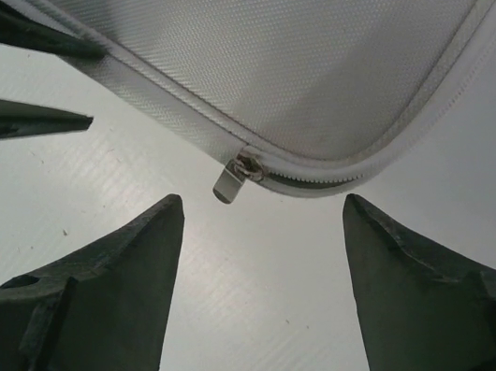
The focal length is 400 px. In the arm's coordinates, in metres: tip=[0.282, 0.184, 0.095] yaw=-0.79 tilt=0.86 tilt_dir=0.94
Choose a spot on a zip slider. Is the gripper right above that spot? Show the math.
Zip slider: at (242, 169)
Going straight down, the gripper lands at: (291, 178)
Error right in the picture ≈ -0.007 m
Error up in the picture ≈ 0.013 m
Picture right, in the arm's axes = (cos(yaw), sin(yaw)) = (cos(-0.79), sin(-0.79)) = (0.704, -0.710)
Picture up, in the arm's axes = (-sin(yaw), cos(yaw)) = (0.710, 0.704)
Move = error right × picture right + error up × picture up = -0.007 × (0.704, -0.710) + 0.013 × (0.710, 0.704) = (0.004, 0.014) m
New position = tip + move = (0.282, 0.184) + (0.004, 0.014) = (0.286, 0.198) m
Distance to move = √(0.004² + 0.014²) = 0.015 m
Lined up (within 0.02 m)? 0.015 < 0.02, so yes
